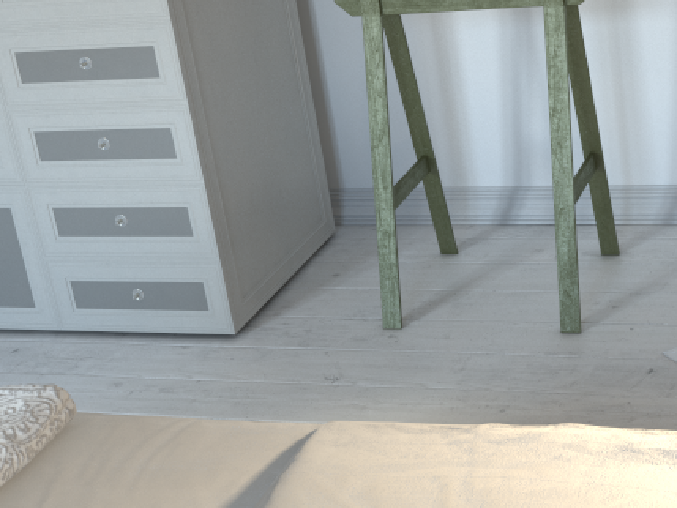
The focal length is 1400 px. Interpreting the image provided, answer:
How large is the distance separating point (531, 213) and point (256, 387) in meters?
0.99

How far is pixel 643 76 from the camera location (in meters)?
3.46

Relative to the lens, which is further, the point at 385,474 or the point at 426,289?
the point at 426,289

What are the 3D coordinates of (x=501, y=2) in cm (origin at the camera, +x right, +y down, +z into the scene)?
(35, -55, 300)

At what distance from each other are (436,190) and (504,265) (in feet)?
0.83

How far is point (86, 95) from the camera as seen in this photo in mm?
3220

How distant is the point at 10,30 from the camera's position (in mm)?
3225

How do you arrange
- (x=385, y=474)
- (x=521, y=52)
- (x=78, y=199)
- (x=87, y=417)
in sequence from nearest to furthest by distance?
1. (x=385, y=474)
2. (x=87, y=417)
3. (x=78, y=199)
4. (x=521, y=52)

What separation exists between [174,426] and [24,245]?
1.71m

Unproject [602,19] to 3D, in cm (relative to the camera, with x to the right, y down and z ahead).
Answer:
(66, -59, 345)

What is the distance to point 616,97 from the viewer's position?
3514 millimetres

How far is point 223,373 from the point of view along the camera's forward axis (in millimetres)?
3190

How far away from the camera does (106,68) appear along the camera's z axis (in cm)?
317

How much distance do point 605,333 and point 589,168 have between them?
41cm

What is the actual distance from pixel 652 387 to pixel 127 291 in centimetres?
130

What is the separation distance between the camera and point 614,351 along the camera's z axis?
9.74ft

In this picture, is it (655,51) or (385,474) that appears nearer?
(385,474)

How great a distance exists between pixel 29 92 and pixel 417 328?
1.04m

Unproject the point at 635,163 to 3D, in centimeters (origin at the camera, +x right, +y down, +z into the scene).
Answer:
(77, -23, 357)

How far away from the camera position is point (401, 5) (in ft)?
10.1

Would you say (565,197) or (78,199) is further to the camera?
(78,199)

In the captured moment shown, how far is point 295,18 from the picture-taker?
11.8 feet

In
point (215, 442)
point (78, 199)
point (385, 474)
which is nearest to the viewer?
point (385, 474)
